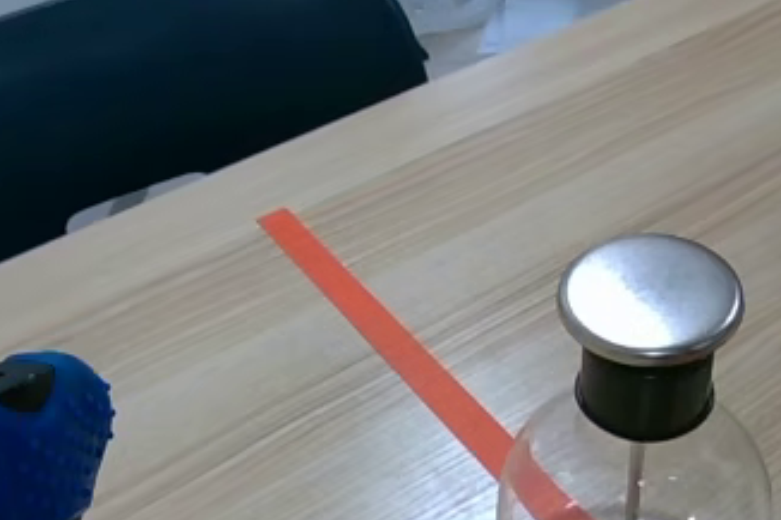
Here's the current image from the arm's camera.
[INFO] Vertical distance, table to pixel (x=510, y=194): 0.0 inches
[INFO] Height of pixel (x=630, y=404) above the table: 5.1 inches
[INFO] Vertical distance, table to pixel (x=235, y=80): 0.6 inches
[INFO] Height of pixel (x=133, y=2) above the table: 2.6 inches
